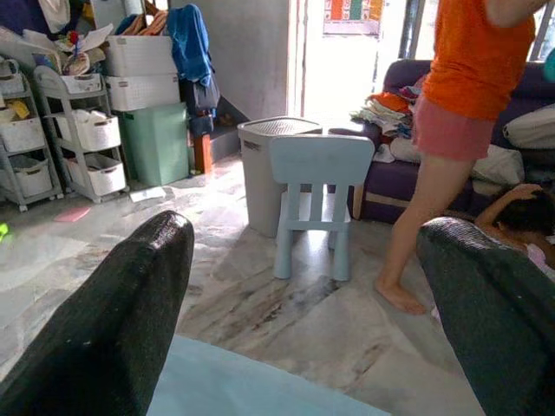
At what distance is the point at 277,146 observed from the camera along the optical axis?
130.5cm

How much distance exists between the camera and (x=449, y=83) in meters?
1.138

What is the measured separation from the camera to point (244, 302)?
1446 millimetres

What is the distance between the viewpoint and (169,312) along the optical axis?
8.1 centimetres

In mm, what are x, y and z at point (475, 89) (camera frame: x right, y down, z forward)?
(616, -344, 1095)

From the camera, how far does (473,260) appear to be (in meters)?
0.077

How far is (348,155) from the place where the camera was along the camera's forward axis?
1307 millimetres

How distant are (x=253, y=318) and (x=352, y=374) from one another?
16.27 inches

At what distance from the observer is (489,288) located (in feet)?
0.237

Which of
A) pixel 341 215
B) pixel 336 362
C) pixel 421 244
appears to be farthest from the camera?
pixel 341 215

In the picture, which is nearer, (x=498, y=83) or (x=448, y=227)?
(x=448, y=227)

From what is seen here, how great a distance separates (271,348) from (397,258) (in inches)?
23.67

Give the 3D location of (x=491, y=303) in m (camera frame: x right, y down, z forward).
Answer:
(0.044, 0.021, 0.073)

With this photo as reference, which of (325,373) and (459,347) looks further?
(325,373)

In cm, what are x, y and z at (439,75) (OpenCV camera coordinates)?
(53.7, -41.2, 116.9)

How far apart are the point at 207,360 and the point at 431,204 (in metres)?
1.122

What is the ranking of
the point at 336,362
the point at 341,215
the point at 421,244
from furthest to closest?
the point at 341,215, the point at 336,362, the point at 421,244

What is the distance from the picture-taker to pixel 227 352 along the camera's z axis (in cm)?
41.0

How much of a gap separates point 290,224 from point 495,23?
94.2 centimetres

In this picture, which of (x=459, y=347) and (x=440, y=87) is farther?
(x=440, y=87)

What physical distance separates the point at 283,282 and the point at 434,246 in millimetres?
1511

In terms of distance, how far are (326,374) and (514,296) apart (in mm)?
1209

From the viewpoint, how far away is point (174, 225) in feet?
0.313
